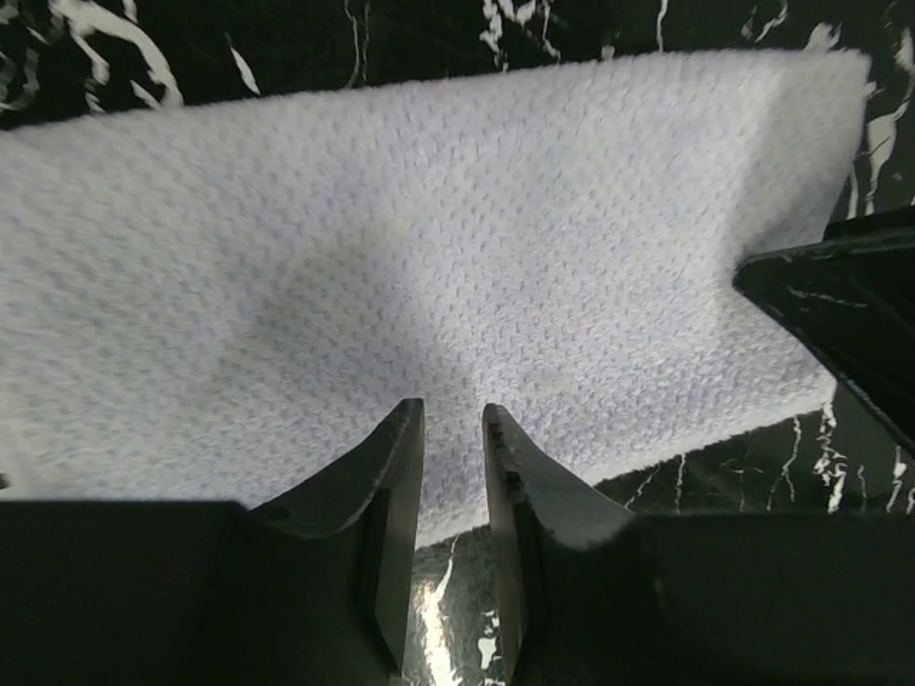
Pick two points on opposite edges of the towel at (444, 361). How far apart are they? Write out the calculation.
Physical size ~ 13.0 cm
Endpoints: (413, 83), (463, 529)
Size in pixels = sqrt((463 - 413)**2 + (529 - 83)**2) = 449 px
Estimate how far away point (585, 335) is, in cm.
17.0
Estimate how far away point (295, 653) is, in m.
0.05
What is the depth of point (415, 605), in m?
0.19
